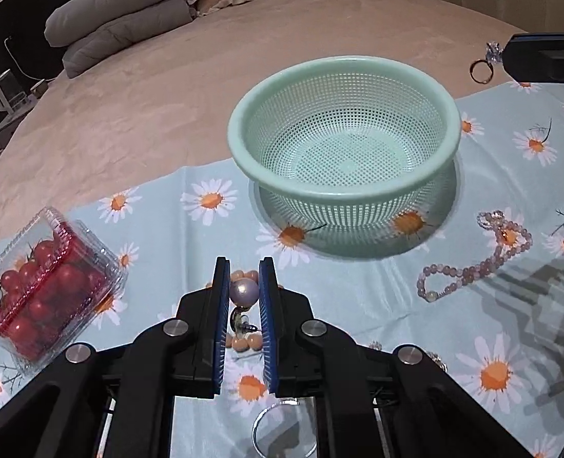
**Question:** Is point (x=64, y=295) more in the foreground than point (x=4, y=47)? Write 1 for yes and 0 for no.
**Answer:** 1

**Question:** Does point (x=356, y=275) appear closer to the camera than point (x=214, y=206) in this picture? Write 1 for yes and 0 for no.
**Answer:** 1

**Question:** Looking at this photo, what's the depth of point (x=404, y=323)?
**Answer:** 216 millimeters

